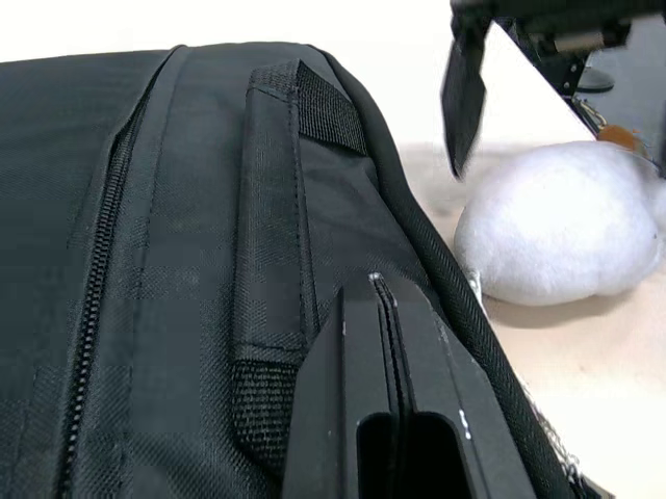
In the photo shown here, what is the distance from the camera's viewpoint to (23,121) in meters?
0.180

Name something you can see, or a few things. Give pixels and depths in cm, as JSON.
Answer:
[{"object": "strap handle", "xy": [273, 238], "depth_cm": 11.8}]

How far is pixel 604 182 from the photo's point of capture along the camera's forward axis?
14.8 centimetres

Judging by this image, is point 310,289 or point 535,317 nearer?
point 310,289

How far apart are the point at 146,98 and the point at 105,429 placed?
14.8 cm

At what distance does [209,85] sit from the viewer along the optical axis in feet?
0.589

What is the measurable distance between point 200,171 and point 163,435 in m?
0.090

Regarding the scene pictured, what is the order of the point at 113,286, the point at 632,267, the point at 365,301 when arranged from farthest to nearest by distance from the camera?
1. the point at 632,267
2. the point at 113,286
3. the point at 365,301

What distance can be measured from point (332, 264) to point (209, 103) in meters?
0.099

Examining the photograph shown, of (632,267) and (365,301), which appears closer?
(365,301)

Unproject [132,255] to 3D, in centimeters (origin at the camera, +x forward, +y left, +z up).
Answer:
(11.2, 5.5, -0.2)

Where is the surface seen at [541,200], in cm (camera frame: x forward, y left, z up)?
(14.7, -7.6, 1.7)

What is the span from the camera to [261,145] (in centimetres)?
14.4

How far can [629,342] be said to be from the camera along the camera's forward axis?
0.153 m

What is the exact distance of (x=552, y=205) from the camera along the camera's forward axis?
0.478 ft

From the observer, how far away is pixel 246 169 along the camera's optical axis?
0.136m

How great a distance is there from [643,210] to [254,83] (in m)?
0.153

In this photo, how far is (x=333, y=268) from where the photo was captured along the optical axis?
11.6 centimetres
